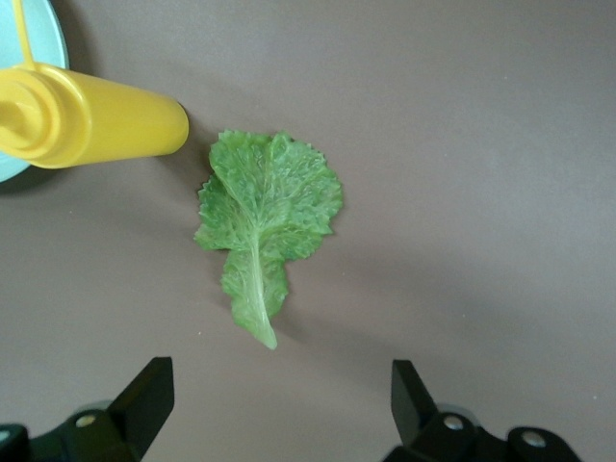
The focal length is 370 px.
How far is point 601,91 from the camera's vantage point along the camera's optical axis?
290 mm

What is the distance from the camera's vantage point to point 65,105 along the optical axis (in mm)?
163

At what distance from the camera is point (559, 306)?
33.3 cm

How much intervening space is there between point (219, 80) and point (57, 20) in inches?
4.60

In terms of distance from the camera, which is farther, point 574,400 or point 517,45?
point 574,400

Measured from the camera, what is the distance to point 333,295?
33.7cm

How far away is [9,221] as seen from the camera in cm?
32.9

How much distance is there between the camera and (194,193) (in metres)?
0.319

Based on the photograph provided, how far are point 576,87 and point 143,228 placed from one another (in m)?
0.374

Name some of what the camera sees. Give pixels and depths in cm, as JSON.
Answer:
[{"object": "leaf", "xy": [270, 206], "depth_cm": 29.8}]

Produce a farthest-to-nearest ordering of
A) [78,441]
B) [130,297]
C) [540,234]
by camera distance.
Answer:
1. [130,297]
2. [540,234]
3. [78,441]

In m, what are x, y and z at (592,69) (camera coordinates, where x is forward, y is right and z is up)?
(0.286, 0.219, 0.126)

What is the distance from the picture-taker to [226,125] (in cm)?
30.4

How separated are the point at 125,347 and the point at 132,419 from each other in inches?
10.81

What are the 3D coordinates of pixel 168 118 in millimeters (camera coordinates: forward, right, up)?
(263, -100, 81)

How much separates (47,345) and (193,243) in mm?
184

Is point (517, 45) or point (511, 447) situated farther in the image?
point (517, 45)

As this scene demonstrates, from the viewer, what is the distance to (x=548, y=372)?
0.349 meters
